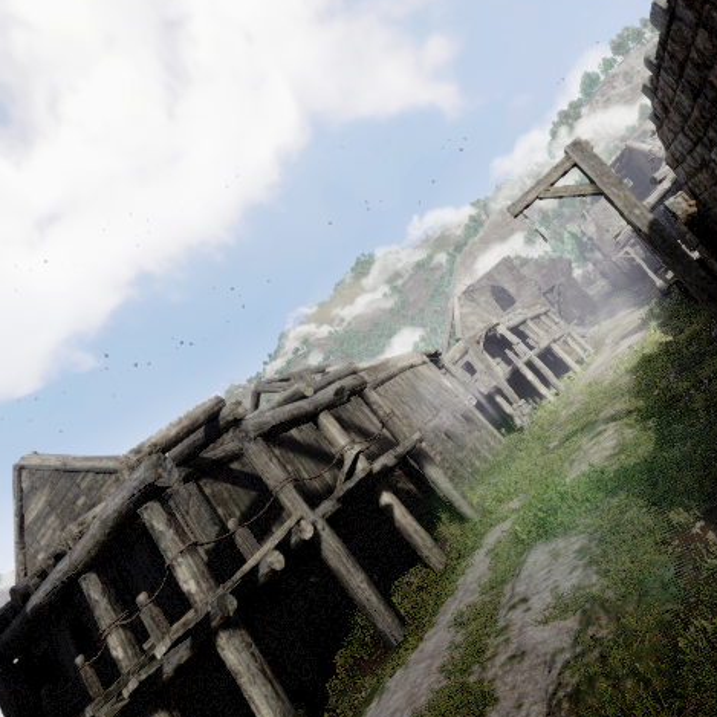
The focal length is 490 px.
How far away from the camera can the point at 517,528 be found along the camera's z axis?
8.08 metres

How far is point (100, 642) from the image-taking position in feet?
39.3

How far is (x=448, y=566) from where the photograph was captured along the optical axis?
9.61m

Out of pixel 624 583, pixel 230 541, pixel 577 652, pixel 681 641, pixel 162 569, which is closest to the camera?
pixel 681 641

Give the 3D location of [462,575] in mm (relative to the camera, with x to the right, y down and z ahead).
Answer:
(1843, 3800, 8546)

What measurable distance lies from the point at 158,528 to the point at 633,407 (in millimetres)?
9952

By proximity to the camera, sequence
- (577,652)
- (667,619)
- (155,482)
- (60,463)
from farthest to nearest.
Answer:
(60,463) > (155,482) > (577,652) > (667,619)

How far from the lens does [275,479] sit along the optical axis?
368 inches

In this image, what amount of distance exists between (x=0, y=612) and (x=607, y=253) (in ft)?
229

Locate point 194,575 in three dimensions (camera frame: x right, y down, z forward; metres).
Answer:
(-2.33, 3.13, 7.31)

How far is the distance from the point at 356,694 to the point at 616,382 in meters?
12.1

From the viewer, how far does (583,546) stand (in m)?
6.29

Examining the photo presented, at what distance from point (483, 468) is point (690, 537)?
13.7m

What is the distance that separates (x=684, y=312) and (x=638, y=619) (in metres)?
18.6

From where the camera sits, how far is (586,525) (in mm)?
6678

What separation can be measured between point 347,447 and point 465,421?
1098cm

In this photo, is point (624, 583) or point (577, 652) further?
point (624, 583)

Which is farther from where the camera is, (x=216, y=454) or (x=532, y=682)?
(x=216, y=454)

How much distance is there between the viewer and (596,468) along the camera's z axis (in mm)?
8444

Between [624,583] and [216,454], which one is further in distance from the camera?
[216,454]

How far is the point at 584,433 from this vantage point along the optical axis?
1181cm

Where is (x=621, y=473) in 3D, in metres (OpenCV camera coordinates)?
(4.17, 1.82, 7.51)

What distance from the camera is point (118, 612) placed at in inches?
342
